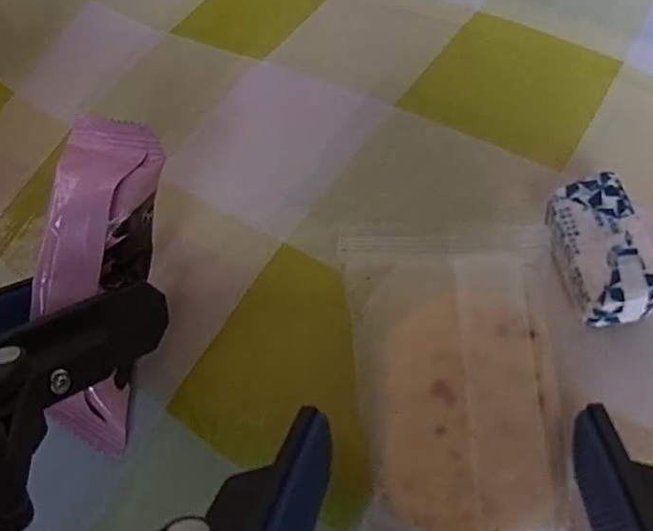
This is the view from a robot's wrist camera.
Question: What's the depth of the spot at pixel <94, 32> in this frame?
Answer: 23.6 centimeters

Question: So how far away from us is the spot at pixel <2, 244> in this picture?
Answer: 19.2 centimeters

Question: Please estimate how far the spot at pixel <512, 164> lies from the spot at pixel <2, 244>.
Answer: 17.6 centimeters

